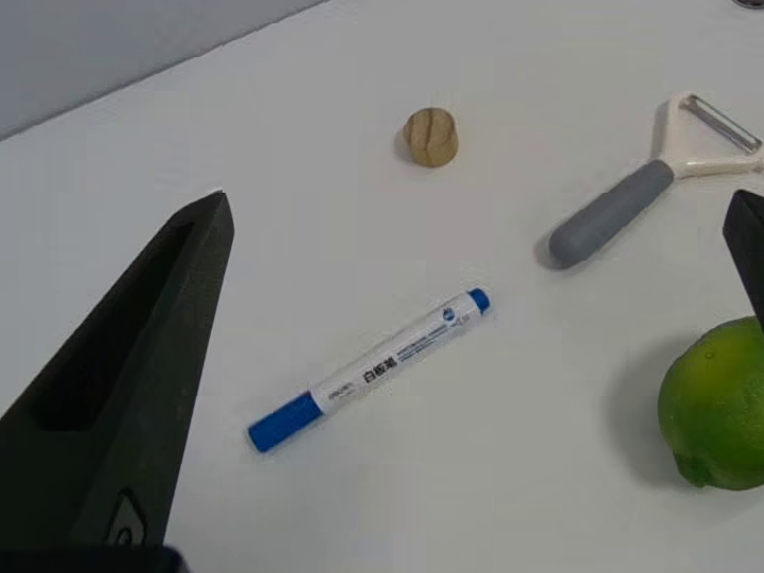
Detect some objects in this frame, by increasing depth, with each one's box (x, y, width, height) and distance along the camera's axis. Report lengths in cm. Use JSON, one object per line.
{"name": "blue and white marker", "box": [248, 288, 243, 165], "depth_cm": 36.6}
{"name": "small wooden cylinder", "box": [402, 107, 56, 60], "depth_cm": 41.9}

